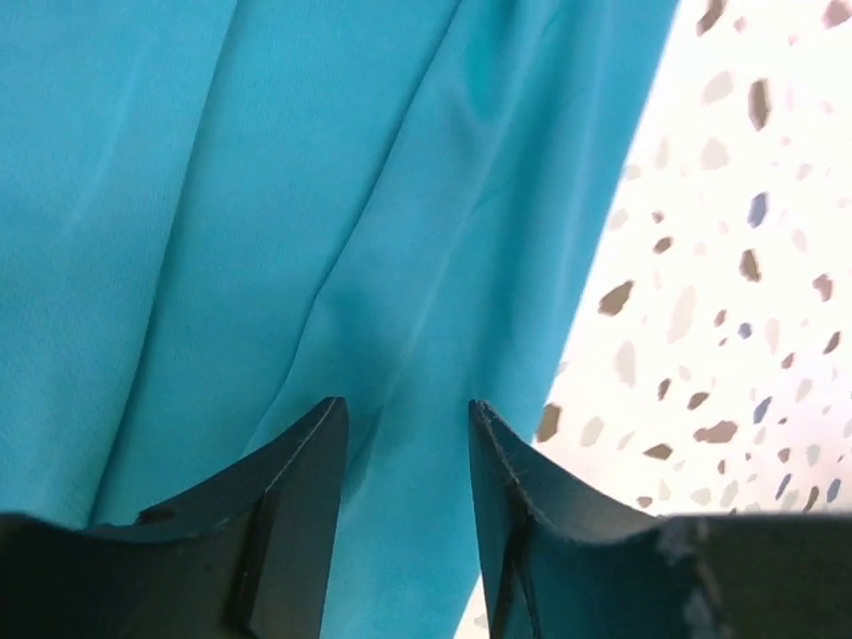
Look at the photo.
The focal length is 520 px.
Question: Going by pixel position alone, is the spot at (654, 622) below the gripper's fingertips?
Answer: Yes.

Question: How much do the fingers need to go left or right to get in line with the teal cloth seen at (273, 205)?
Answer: Left: 3.6 cm.

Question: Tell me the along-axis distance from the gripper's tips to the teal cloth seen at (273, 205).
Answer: About 4.0 cm.

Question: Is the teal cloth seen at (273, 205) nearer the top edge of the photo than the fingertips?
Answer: Yes.

